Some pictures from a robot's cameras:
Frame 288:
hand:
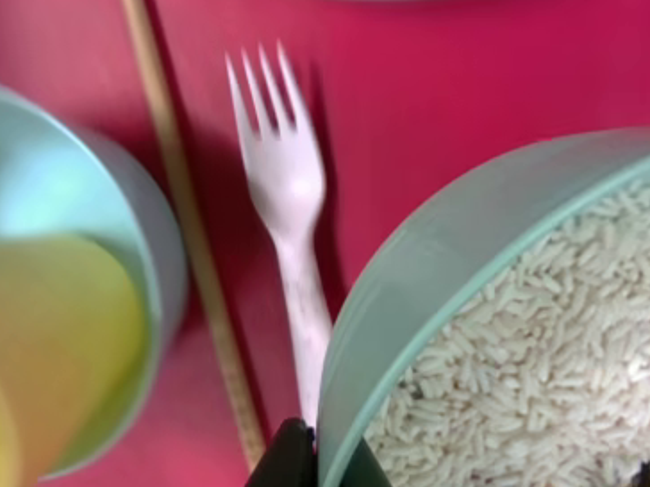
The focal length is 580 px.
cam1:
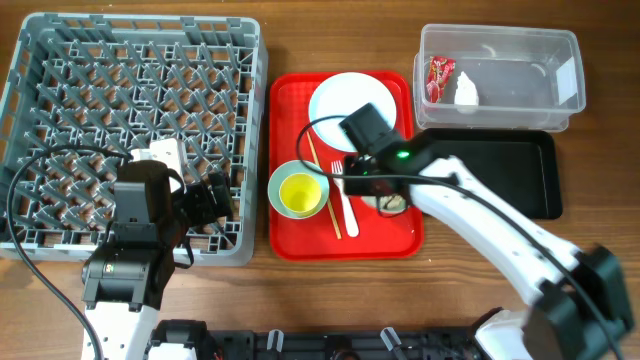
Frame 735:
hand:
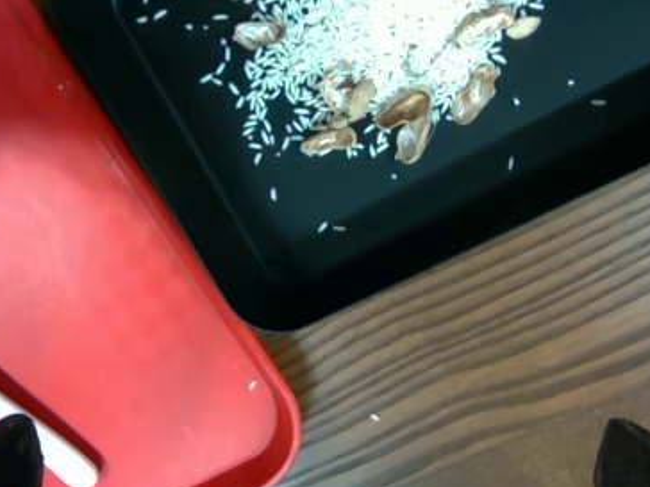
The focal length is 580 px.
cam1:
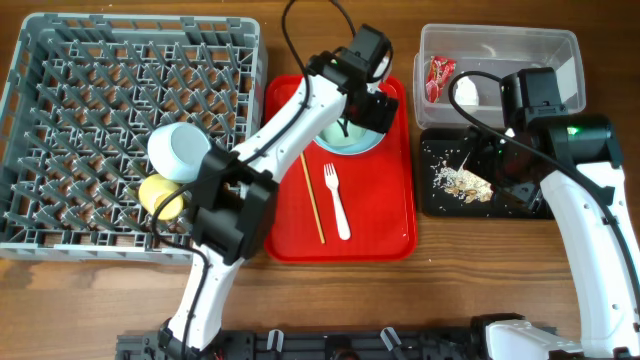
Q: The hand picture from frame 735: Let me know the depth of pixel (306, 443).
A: 0.320 meters
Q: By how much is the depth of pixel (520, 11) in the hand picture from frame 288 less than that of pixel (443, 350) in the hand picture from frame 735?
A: 0.132 meters
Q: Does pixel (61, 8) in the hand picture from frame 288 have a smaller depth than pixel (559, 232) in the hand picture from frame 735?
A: yes
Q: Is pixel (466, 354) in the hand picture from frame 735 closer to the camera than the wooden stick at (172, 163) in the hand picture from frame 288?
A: no
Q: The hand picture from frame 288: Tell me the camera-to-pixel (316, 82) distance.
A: 0.181 meters
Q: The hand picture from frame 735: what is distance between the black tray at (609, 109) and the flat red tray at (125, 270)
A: 0.245 meters
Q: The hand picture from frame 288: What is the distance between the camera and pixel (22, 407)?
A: 0.124 meters
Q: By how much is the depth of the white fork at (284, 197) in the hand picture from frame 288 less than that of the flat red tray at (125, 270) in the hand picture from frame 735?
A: 0.112 meters
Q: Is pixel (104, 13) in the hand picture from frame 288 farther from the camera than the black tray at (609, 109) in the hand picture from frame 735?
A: no
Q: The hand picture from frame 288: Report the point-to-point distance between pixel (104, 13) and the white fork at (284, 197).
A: 0.086 meters
